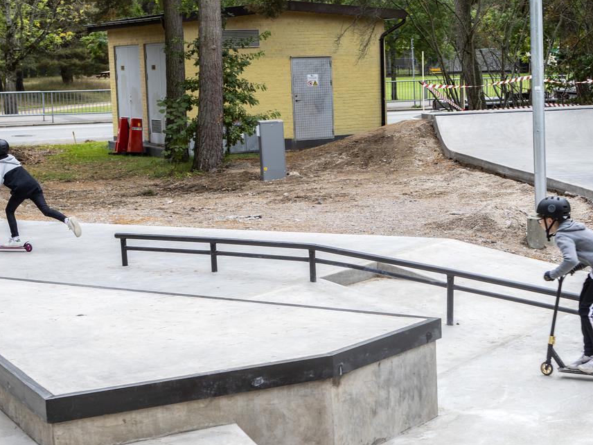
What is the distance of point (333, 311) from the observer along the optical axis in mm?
6564

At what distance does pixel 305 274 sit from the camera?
32.6 feet

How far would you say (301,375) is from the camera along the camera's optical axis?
202 inches

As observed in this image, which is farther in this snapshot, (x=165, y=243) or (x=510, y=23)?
(x=510, y=23)

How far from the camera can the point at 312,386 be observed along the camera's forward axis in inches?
204

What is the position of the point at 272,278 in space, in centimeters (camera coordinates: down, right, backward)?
(62, -26, -981)

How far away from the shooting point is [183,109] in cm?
2244

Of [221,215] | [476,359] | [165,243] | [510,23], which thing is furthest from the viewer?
[510,23]

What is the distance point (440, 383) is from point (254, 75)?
756 inches

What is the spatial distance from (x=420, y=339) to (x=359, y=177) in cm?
1392

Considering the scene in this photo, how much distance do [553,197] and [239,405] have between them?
123 inches

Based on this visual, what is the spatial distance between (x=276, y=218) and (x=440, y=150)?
7.58 m

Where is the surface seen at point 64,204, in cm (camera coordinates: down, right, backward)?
(-36, -456, -1769)

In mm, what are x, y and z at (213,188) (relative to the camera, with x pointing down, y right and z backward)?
(-731, -1763, -19046)

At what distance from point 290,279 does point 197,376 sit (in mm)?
4796

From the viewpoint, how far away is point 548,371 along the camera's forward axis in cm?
705

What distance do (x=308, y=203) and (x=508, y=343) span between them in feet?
27.5

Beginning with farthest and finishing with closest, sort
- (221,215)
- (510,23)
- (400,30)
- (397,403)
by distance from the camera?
(400,30) → (510,23) → (221,215) → (397,403)

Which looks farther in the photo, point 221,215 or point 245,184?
point 245,184

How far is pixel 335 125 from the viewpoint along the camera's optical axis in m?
26.7

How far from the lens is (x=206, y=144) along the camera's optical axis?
831 inches

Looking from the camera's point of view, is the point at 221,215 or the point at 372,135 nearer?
the point at 221,215

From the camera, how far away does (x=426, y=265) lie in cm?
831
